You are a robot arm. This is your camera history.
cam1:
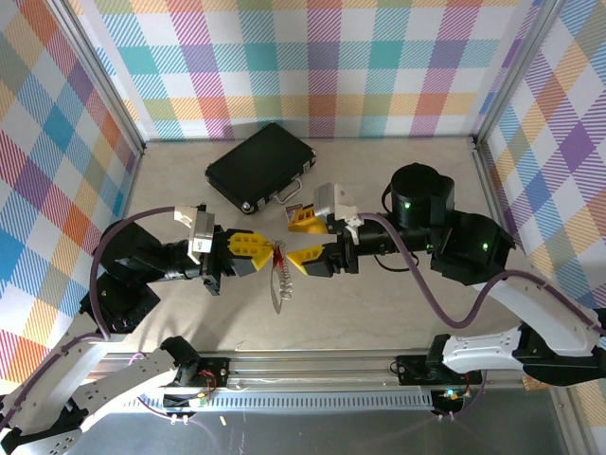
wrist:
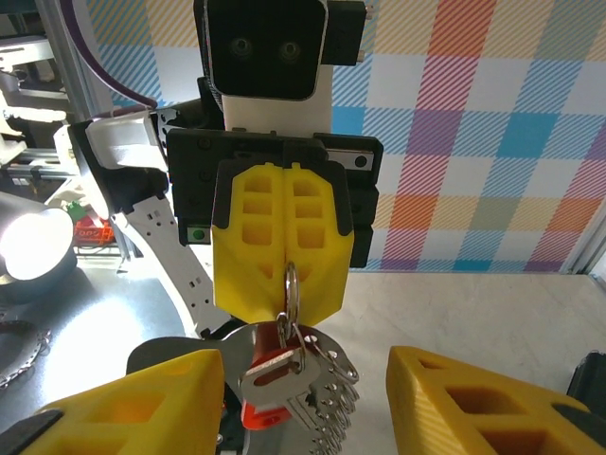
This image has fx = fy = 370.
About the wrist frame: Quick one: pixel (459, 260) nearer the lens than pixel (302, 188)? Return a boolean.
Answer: False
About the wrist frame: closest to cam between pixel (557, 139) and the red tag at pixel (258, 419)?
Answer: The red tag at pixel (258, 419)
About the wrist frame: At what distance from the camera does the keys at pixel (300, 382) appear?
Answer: 116 mm
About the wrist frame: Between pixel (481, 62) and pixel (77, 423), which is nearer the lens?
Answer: Pixel (77, 423)
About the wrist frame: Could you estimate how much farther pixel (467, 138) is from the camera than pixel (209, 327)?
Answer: 200 mm
